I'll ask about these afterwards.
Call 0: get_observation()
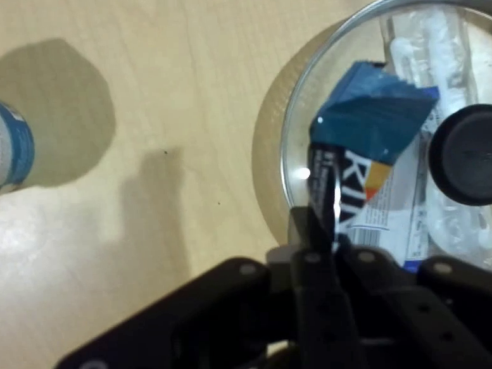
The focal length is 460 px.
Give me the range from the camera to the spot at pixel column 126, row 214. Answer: 336 mm.
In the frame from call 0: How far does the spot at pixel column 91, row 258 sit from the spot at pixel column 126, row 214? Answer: 43 mm.
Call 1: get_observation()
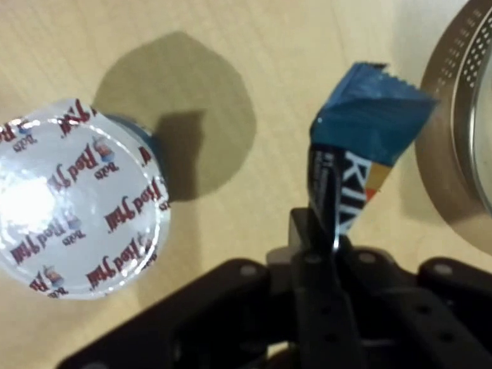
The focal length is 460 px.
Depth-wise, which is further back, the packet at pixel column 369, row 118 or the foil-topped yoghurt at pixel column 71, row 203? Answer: The foil-topped yoghurt.
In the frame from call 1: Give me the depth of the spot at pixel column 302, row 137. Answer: 294 mm.
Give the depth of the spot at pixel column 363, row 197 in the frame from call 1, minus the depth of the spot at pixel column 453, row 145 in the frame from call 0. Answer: -101 mm.
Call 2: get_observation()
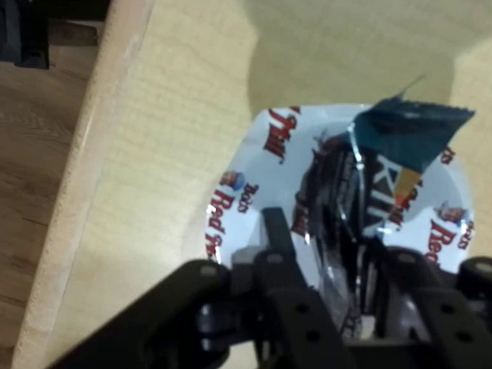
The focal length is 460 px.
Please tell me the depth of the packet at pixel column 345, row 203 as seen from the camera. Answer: 153 mm.
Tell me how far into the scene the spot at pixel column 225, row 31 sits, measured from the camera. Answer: 229 mm.
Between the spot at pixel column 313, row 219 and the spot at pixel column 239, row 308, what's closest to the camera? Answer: The spot at pixel column 239, row 308.
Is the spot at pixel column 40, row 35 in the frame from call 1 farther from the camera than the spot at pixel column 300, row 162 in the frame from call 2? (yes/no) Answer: Yes.
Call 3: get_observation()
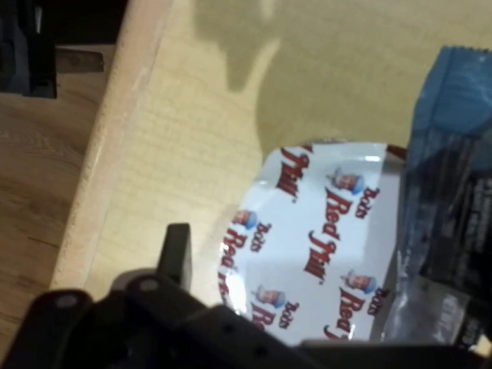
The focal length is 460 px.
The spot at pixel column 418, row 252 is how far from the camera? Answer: 135 mm.
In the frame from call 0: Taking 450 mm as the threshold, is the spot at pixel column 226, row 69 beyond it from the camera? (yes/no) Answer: No.
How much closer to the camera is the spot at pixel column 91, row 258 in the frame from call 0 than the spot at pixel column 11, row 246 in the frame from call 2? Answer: 811 mm.
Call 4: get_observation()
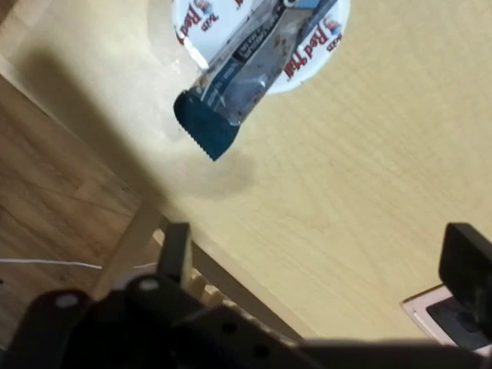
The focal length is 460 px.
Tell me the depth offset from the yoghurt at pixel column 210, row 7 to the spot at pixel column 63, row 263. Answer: 1463 mm.
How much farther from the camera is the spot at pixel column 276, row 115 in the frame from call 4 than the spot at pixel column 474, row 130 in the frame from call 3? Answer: 262 mm.
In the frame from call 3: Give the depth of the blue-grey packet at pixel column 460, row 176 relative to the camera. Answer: 122 mm.
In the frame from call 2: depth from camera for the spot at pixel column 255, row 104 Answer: 239 mm.
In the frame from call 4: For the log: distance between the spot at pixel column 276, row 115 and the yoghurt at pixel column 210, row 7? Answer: 136 mm.
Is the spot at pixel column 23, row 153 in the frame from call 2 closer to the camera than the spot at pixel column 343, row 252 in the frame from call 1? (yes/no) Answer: No.
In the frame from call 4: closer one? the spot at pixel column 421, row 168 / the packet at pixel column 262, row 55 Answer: The packet at pixel column 262, row 55.
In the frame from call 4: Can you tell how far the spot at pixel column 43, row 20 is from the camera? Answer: 362 mm.
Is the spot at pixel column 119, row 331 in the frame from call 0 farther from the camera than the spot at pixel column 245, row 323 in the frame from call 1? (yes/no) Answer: No.
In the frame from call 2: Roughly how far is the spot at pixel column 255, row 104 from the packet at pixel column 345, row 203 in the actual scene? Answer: 102 mm.
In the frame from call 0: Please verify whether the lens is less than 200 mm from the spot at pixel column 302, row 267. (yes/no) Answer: Yes.
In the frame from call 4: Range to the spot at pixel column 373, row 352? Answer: 95 mm.
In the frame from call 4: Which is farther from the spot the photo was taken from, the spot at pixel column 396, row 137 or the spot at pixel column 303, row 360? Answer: The spot at pixel column 396, row 137.
